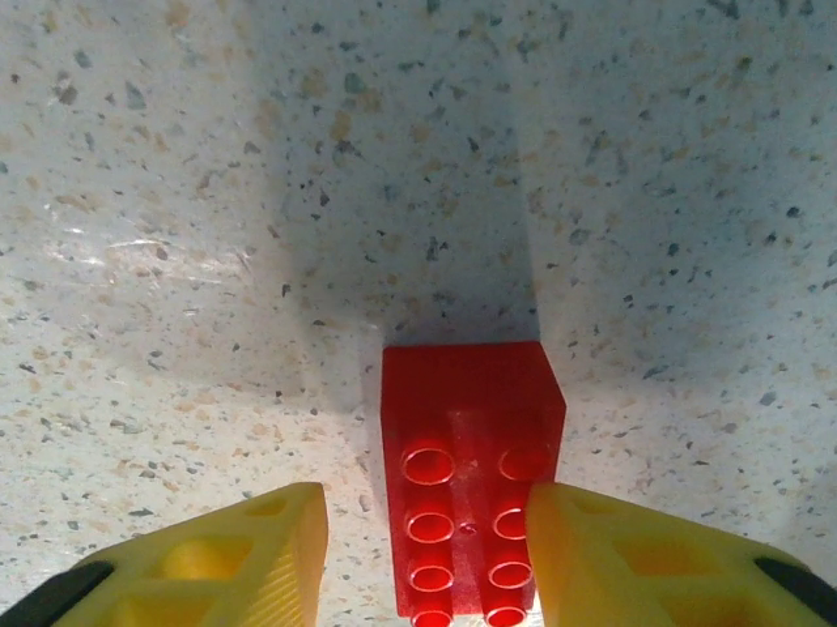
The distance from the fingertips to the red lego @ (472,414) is 2 centimeters.
